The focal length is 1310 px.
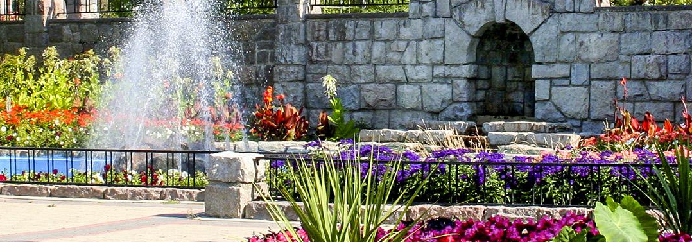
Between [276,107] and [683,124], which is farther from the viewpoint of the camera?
[276,107]

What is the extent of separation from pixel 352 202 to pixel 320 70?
1425 centimetres

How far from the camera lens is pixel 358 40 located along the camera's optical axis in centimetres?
2050

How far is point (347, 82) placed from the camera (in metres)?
20.7

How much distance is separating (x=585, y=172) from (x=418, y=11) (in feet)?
28.0

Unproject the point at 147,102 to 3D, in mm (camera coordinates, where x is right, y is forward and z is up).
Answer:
(-3136, 21101, 298)

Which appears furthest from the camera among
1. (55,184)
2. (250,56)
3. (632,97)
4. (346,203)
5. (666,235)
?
(250,56)

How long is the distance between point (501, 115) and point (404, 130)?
1.62 metres

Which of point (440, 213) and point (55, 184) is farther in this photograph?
point (55, 184)

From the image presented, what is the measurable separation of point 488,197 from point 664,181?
3.67 metres

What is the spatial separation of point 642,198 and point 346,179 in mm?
5456

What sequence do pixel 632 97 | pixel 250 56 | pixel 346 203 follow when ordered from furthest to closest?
pixel 250 56 > pixel 632 97 > pixel 346 203

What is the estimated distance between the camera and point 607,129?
17231 mm

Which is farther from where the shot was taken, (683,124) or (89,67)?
(89,67)

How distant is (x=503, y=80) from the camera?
20.2 meters

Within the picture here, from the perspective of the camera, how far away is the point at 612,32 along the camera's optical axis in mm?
18138

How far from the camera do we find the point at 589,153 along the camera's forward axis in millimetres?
14310

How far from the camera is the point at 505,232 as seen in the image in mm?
8317

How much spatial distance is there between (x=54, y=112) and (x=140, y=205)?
6.72 m

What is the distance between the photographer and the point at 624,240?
7.22 meters

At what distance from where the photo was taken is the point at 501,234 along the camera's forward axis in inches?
325

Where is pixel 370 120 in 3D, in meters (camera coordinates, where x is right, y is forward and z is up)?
(0.39, 20.49, 0.01)

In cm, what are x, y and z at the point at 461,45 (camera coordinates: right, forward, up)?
(172, 1948, 113)
